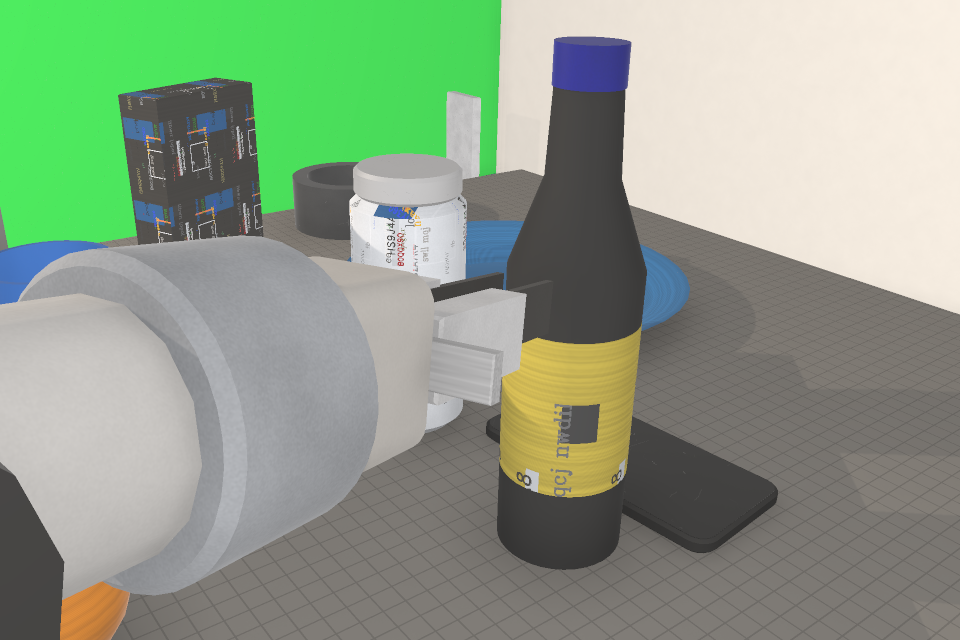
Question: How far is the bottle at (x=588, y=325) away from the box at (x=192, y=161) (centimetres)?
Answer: 38.4 cm

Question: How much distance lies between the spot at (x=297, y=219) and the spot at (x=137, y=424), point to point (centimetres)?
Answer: 71.6 cm

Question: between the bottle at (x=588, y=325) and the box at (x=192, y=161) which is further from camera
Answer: the box

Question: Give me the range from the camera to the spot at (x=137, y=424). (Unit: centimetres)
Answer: 15.8 cm

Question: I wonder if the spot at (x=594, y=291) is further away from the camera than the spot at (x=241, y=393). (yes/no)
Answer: yes

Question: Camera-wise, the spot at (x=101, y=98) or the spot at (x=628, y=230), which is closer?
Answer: the spot at (x=628, y=230)

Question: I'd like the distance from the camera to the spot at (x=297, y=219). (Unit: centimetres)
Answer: 85.6 cm

